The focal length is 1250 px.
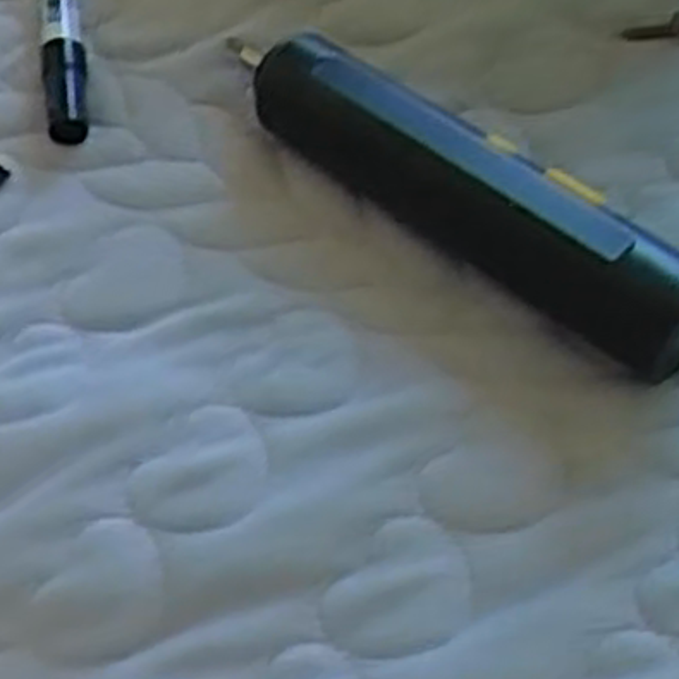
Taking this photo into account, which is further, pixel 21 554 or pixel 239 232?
pixel 239 232

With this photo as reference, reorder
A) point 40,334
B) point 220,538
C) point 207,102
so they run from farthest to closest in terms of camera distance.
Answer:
point 207,102
point 40,334
point 220,538

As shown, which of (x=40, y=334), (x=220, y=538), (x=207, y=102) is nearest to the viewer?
(x=220, y=538)

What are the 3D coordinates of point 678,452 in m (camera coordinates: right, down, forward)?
(0.095, 0.032, 0.349)

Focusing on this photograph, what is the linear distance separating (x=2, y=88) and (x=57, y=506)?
0.17m

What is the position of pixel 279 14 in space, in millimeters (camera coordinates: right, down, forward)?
(-21, -115, 448)

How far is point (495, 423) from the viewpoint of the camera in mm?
361

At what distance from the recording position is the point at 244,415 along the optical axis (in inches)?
14.25

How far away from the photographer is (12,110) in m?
0.43

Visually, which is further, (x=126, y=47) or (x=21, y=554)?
(x=126, y=47)

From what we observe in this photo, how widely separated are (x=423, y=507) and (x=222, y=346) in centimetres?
8.0

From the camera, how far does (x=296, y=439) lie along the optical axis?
0.36 metres

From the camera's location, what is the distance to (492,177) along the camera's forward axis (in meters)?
0.37

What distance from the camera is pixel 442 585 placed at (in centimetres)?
33.6

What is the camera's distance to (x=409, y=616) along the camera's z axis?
33.2 cm

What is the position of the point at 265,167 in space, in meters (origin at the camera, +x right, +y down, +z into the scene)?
(-0.025, -0.057, 0.418)

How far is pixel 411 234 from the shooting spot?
392mm

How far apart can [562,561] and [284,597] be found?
0.247ft

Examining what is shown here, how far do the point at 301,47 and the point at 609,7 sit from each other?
0.11m

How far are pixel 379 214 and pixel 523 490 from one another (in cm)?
10.4

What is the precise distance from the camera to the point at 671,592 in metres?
0.33

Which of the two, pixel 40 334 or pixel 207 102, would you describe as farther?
pixel 207 102

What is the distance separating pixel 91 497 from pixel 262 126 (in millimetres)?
142
